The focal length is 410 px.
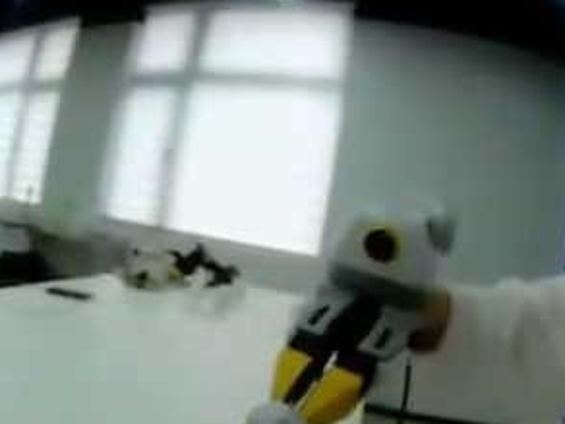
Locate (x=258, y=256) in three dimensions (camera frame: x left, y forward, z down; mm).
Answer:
(150, 2522, 274)

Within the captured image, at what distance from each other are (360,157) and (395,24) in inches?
37.48

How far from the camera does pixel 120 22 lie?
282.3 cm

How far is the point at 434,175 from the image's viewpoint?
2334mm

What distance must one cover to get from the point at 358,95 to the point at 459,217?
3.140 feet

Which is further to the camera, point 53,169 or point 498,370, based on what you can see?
point 53,169

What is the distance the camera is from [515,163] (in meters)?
2.23

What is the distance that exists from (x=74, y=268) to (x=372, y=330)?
2.42 m

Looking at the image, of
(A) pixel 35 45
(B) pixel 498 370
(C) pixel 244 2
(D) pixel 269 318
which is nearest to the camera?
(B) pixel 498 370

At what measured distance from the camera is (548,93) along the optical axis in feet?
7.20

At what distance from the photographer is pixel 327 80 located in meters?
2.50

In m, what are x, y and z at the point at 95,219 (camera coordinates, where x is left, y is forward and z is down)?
(1.347, 2.749, 0.031)

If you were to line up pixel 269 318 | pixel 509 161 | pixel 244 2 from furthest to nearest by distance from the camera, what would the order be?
pixel 244 2 → pixel 509 161 → pixel 269 318

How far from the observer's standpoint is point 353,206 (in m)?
2.42

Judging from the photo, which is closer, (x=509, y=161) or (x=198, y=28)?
(x=509, y=161)

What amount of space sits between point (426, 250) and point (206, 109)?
254.6cm

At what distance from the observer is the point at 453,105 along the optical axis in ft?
7.63

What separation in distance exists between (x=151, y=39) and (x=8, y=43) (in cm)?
173.3

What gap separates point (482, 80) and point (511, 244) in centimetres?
104.0

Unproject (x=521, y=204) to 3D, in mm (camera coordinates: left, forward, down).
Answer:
(-1462, 2208, -86)

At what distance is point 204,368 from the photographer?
2.951ft

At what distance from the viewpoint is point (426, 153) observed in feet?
7.71

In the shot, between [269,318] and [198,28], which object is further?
[198,28]
